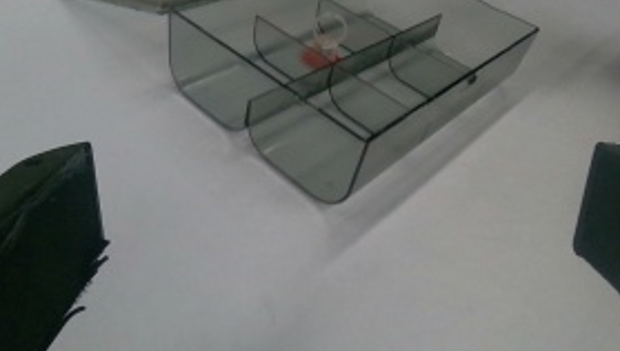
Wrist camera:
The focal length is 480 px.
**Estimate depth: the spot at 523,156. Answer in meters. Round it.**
0.27 m

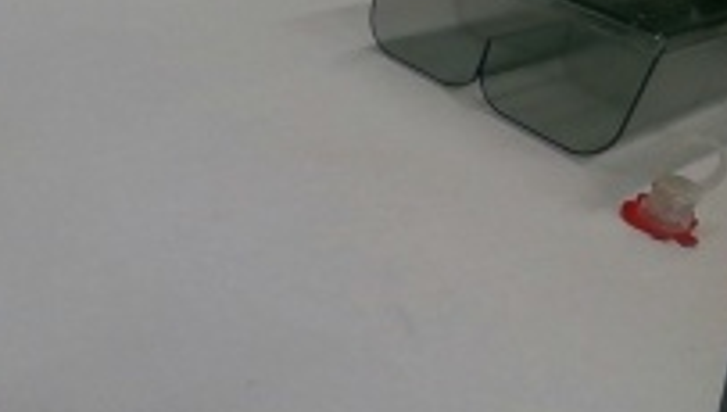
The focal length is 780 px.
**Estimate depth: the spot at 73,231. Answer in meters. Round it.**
0.20 m

